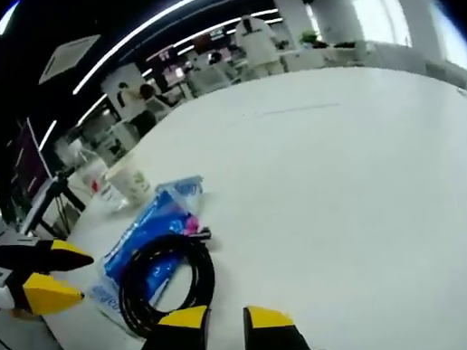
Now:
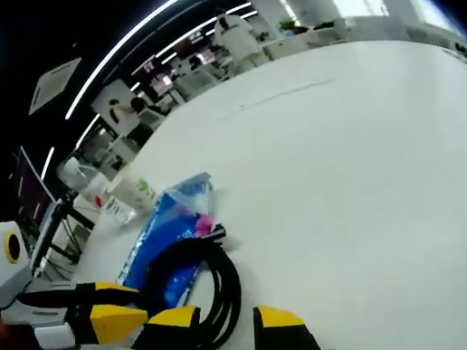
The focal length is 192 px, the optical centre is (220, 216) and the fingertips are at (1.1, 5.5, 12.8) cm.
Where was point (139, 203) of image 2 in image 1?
[133, 194]
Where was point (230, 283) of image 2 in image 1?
[206, 279]
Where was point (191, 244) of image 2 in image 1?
[176, 240]
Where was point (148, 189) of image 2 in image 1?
[144, 182]
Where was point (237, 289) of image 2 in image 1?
[211, 285]
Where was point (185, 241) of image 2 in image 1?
[172, 235]
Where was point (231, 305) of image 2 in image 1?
[205, 300]
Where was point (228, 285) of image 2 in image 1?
[204, 280]
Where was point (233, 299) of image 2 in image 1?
[207, 294]
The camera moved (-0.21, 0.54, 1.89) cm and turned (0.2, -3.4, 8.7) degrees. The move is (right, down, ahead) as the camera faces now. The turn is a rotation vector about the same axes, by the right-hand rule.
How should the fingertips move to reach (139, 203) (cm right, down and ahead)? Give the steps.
Same point in image 1: (133, 194)
Lens distortion: small
With the camera's turn undone = (133, 194) rotated by (-0.2, 3.4, -8.7) degrees = (144, 207)
Disparity in x = 144 - 139 = 5 px, too small to triangulate
Depth by eye ≈ 30.8 cm
Right of the camera ≈ -13.8 cm
Down from the camera ≈ -2.2 cm
From the fingertips = (right, down, depth) - fingertips = (-13.8, -2.2, 30.8) - (1.1, 5.5, 12.8) = (-14.9, -7.7, 18.0) cm
Would the fingertips close on that exact spot? no
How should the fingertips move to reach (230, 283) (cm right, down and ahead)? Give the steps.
Same point in image 1: (206, 279)
Lens distortion: small
With the camera's turn undone = (206, 279) rotated by (-0.2, 3.4, -8.7) degrees = (227, 280)
Disparity in x = 227 - 230 = -3 px, too small to triangulate
Depth by eye ≈ 14.0 cm
Right of the camera ≈ 0.7 cm
Down from the camera ≈ 5.1 cm
From the fingertips = (right, down, depth) - fingertips = (0.7, 5.1, 14.0) - (1.1, 5.5, 12.8) = (-0.4, -0.4, 1.2) cm
Would the fingertips close on that exact spot? maybe
